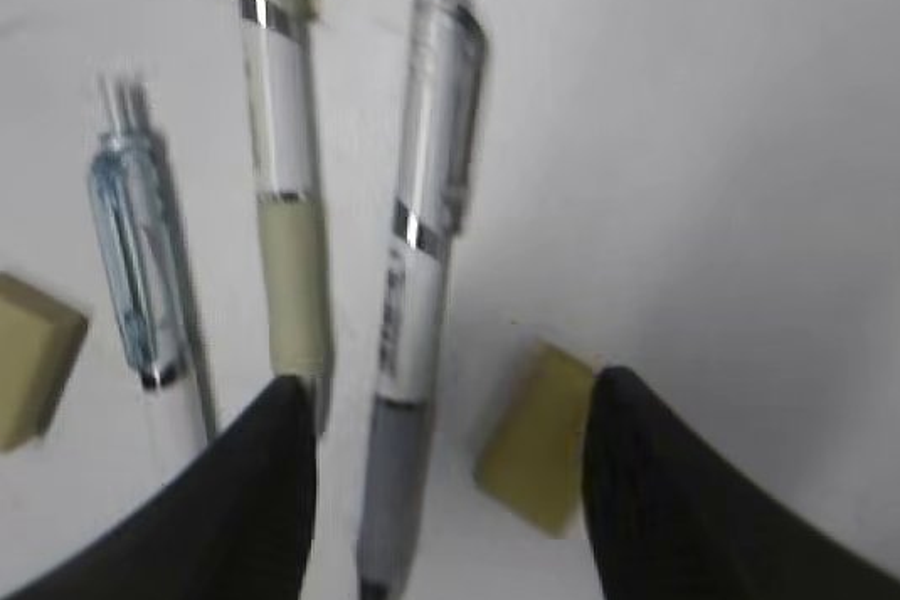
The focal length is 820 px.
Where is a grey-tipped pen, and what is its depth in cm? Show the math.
Position in the image: (414, 279)
Edge pixels: (385, 279), (448, 285)
Size in the image = sqrt((448 - 385)^2 + (285 - 279)^2) = 63 px
Physical size ≈ 1.3 cm
Depth = focal length * physical size / size in the image = 820 * 1.3 / 63 = 16.9 cm
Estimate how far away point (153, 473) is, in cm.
18.0
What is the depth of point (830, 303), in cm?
16.0
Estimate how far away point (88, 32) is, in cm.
16.5
